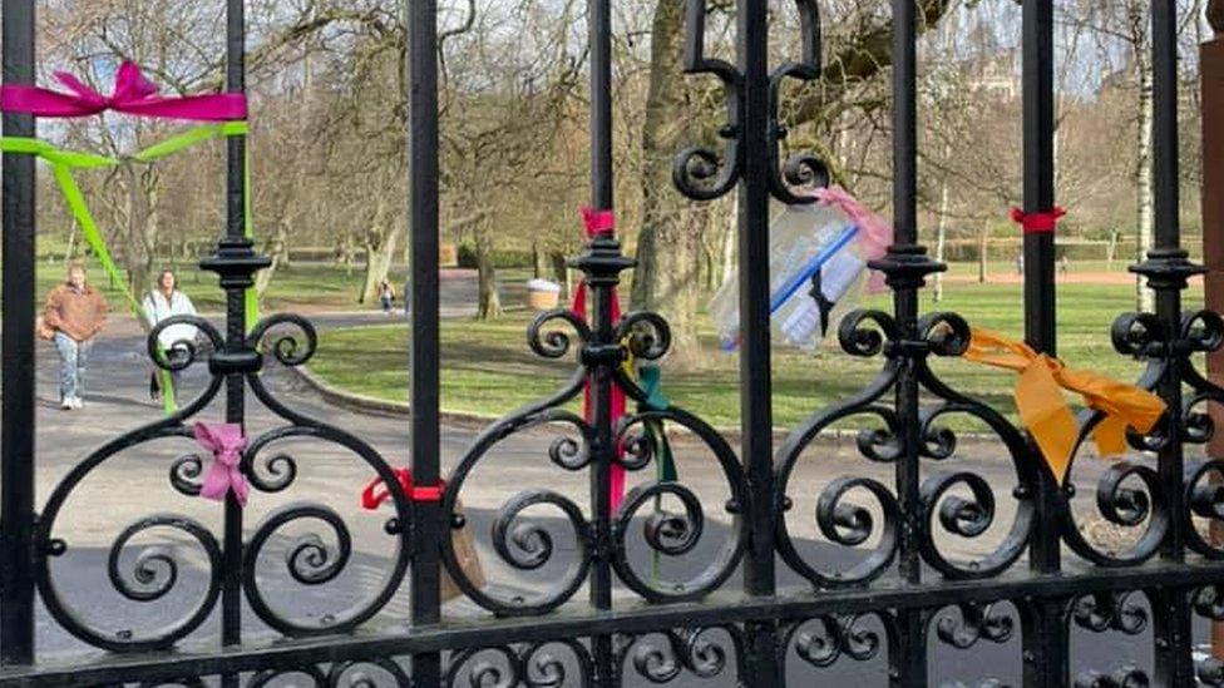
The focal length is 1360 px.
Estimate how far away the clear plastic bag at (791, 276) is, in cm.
218.0
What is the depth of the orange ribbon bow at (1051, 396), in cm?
210.4
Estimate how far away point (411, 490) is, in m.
1.85
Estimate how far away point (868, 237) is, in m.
2.17
